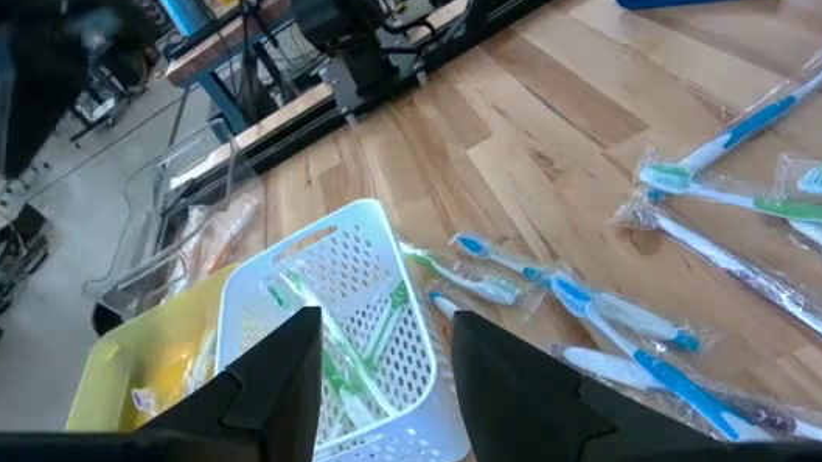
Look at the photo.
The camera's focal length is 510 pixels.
> Hey, can you tell whether the gripper is left or right of the toothbrush at (x=734, y=427) in this picture?
left
> Quick check: if the gripper pushes 20 cm straight ahead, do the fingertips stop short of the toothbrush at (x=734, y=427)? Answer yes or no.
no
> right or left: the white basket at (x=339, y=251) position relative to gripper in the photo?
left
> Up or down: where is the toothbrush at (x=734, y=427) in the image relative to the white basket at (x=339, y=251)?
down
